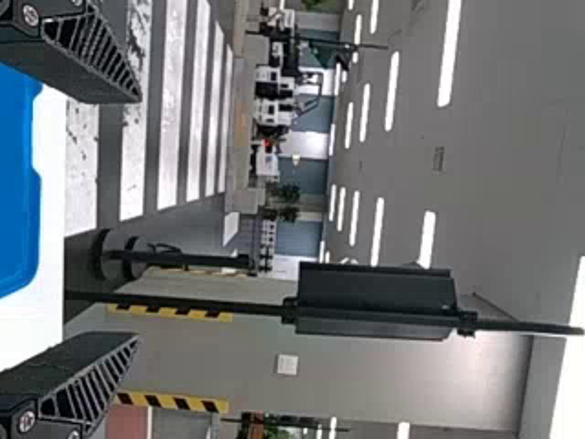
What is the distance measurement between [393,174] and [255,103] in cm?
437.1

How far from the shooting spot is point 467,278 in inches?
137.89

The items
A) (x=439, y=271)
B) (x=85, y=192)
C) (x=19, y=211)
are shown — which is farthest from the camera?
(x=85, y=192)

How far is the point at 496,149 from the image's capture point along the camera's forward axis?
319.3cm

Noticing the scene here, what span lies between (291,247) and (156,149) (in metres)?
8.294

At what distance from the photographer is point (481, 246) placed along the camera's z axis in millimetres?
3280

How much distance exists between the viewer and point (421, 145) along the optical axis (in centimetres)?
500.8

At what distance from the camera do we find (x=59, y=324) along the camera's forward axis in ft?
1.980

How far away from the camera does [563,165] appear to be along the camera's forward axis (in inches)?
93.12

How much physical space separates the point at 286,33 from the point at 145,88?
6567mm

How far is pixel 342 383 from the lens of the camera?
2.550 meters

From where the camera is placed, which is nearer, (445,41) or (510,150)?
(510,150)

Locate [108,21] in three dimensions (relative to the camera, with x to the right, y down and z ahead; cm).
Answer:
(-96.0, -103.8, 202.7)

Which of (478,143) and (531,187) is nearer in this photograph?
(531,187)

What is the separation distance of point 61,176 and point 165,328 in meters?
2.100

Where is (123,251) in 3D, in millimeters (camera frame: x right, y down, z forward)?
(-1045, 197, 2417)

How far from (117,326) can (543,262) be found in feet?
8.859

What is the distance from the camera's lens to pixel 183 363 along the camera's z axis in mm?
2509

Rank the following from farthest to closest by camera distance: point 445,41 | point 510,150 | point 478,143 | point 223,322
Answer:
point 445,41 → point 478,143 → point 510,150 → point 223,322

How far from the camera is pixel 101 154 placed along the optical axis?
2249mm

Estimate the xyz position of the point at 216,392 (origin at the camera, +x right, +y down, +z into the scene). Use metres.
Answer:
(-0.491, 1.115, 2.538)

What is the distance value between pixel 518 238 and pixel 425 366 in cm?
111.8

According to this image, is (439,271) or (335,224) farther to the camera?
(335,224)
